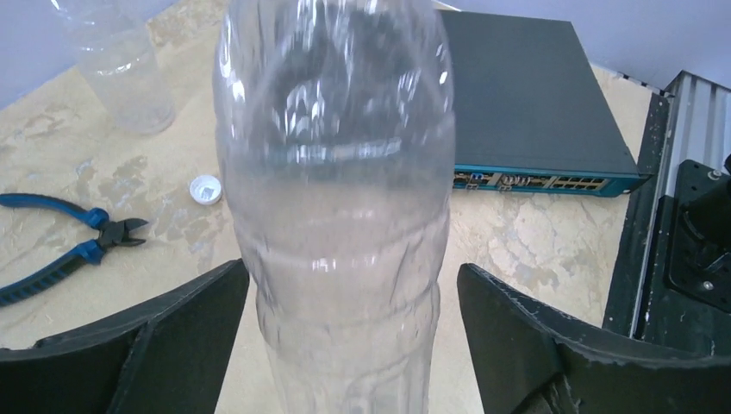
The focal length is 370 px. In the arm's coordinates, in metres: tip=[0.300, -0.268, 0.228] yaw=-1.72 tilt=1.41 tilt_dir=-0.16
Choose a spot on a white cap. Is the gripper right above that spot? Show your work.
White cap: at (206, 191)
Where the gripper would land: (347, 367)
Error right in the image ≈ -0.160 m
Error up in the image ≈ 0.174 m
Image right, in the arm's axes = (cos(yaw), sin(yaw)) = (cos(-1.72), sin(-1.72)) = (-0.149, -0.989)
Image up, in the arm's axes = (-sin(yaw), cos(yaw)) = (0.989, -0.149)
Move = error right · image right + error up · image up = -0.160 · (-0.149, -0.989) + 0.174 · (0.989, -0.149) = (0.196, 0.132) m
Target = tip + move = (0.300, -0.268) + (0.196, 0.132) = (0.496, -0.136) m
Distance to move = √(0.196² + 0.132²) = 0.236 m
Lined up (within 0.02 m)? 0.236 ≥ 0.02, so no
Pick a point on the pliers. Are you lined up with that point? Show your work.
Pliers: at (87, 254)
Where the gripper would land: (347, 367)
Error right in the image ≈ -0.241 m
Error up in the image ≈ 0.087 m
Image right, in the arm's axes = (cos(yaw), sin(yaw)) = (cos(-1.72), sin(-1.72)) = (-0.149, -0.989)
Image up, in the arm's axes = (-sin(yaw), cos(yaw)) = (0.989, -0.149)
Move = error right · image right + error up · image up = -0.241 · (-0.149, -0.989) + 0.087 · (0.989, -0.149) = (0.122, 0.225) m
Target = tip + move = (0.300, -0.268) + (0.122, 0.225) = (0.422, -0.043) m
Distance to move = √(0.122² + 0.225²) = 0.256 m
Lined up (within 0.02 m)? 0.256 ≥ 0.02, so no
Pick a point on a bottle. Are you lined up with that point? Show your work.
Bottle: at (113, 49)
Where the gripper would land: (347, 367)
Error right in the image ≈ -0.230 m
Error up in the image ≈ 0.252 m
Image right, in the arm's axes = (cos(yaw), sin(yaw)) = (cos(-1.72), sin(-1.72)) = (-0.149, -0.989)
Image up, in the arm's axes = (-sin(yaw), cos(yaw)) = (0.989, -0.149)
Move = error right · image right + error up · image up = -0.230 · (-0.149, -0.989) + 0.252 · (0.989, -0.149) = (0.283, 0.190) m
Target = tip + move = (0.300, -0.268) + (0.283, 0.190) = (0.583, -0.078) m
Distance to move = √(0.283² + 0.190²) = 0.341 m
Lined up (within 0.02 m)? 0.341 ≥ 0.02, so no
